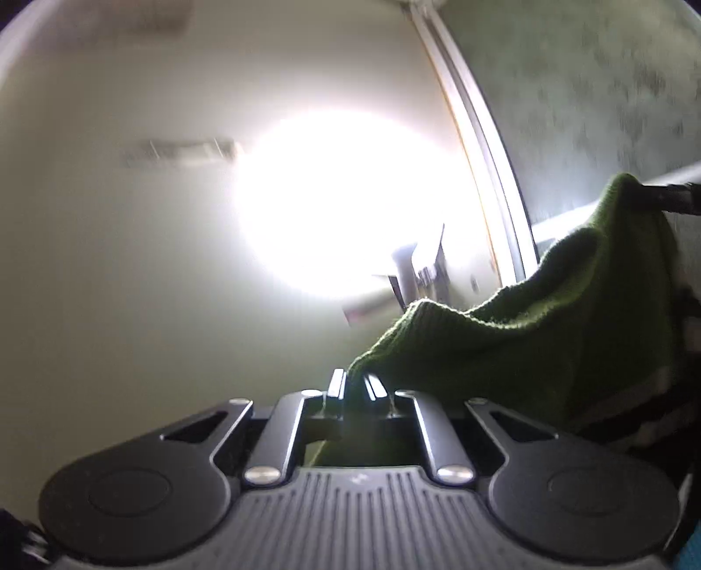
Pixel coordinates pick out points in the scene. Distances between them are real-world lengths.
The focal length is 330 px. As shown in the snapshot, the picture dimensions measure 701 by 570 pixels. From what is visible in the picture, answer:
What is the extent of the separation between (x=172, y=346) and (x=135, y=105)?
19.72 inches

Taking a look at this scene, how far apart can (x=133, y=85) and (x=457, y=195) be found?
2.736 ft

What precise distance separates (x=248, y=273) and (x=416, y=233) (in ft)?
1.218

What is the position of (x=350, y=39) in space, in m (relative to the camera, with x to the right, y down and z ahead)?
(-0.020, -0.796, 0.763)

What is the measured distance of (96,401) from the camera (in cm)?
40.3

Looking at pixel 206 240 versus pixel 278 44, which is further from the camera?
pixel 278 44

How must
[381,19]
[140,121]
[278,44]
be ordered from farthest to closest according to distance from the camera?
[381,19], [278,44], [140,121]

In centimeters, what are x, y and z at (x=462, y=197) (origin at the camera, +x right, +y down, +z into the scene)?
(28.1, -28.2, 81.7)

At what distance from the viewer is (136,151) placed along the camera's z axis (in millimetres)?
482

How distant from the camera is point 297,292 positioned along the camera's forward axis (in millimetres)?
581

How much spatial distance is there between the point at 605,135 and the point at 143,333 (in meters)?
0.946

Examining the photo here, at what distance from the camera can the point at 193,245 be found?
0.521 m

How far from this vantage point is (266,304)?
1.820 feet

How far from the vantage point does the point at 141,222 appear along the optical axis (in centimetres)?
48.6

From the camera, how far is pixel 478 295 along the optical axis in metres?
0.772

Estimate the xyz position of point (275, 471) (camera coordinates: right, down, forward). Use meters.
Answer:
(-0.017, 0.036, 0.062)

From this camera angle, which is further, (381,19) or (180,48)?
(381,19)

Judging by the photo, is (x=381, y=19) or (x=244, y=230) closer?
(x=244, y=230)

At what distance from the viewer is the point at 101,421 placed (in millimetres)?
400

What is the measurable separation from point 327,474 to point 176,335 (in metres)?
0.512

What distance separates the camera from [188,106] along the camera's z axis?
530 mm

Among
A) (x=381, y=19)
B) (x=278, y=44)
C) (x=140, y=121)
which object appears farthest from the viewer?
(x=381, y=19)

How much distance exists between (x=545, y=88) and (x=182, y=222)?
0.833 metres
